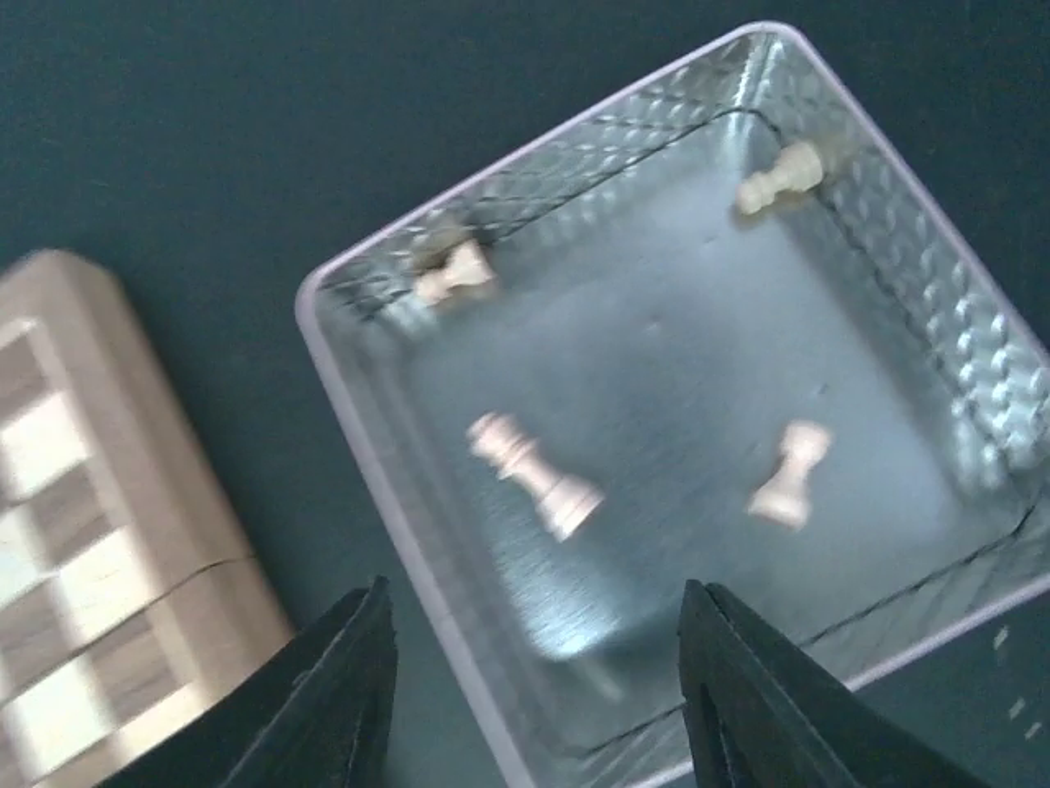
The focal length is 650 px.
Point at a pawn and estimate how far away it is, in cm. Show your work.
Pixel: (781, 499)
Edges: (775, 520), (810, 423)
Apparent size = √((810 − 775)² + (520 − 423)²) = 103 px
True size ≈ 3.3 cm
Distance from the camera = focal length × true size / apparent size = 650 × 3.3 / 103 = 20.8 cm
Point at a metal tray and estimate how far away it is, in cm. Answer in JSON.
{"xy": [658, 329], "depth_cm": 22.3}
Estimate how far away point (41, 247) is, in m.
0.276
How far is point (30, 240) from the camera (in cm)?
27.7
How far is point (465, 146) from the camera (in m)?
0.251
